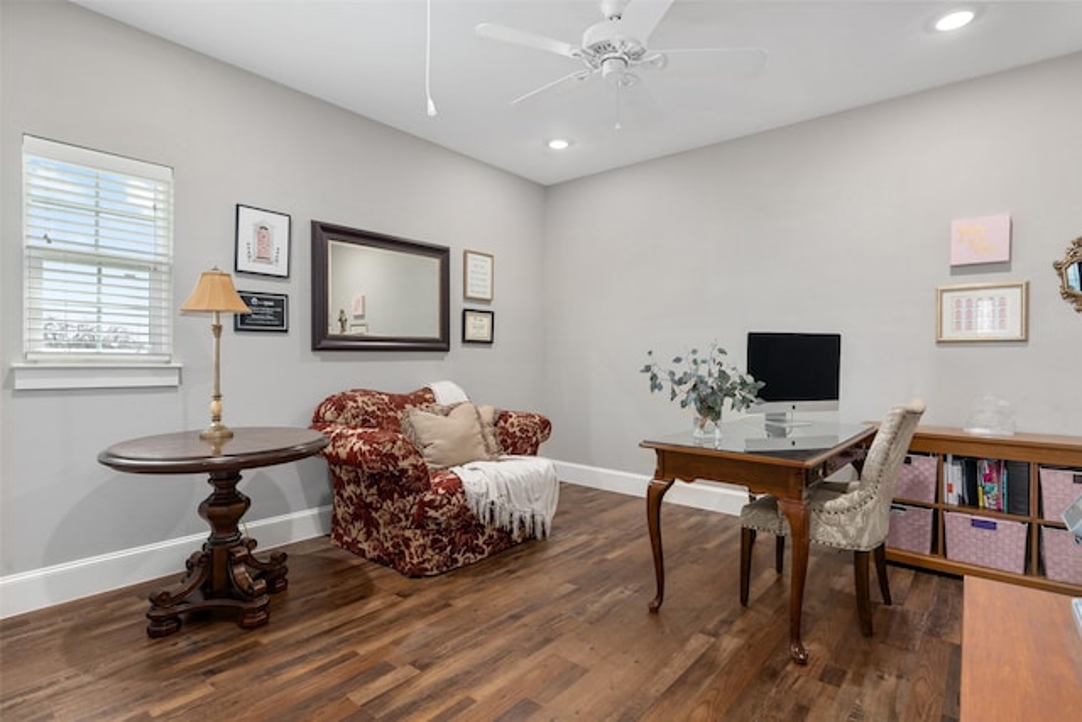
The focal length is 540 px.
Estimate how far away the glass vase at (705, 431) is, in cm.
254.3
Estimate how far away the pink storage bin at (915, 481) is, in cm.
296.3
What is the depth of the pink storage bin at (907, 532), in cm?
298.0
